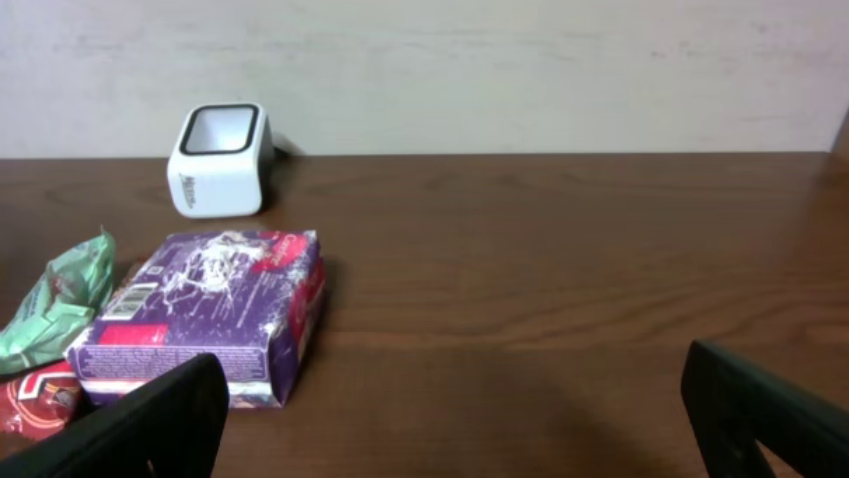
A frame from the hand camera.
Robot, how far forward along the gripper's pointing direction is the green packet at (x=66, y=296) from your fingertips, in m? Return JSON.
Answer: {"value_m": 0.191}
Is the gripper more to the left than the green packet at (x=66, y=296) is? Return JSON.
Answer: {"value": false}
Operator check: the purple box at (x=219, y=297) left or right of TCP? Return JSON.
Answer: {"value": "left"}
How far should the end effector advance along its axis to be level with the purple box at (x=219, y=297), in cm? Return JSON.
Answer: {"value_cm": 16.0}
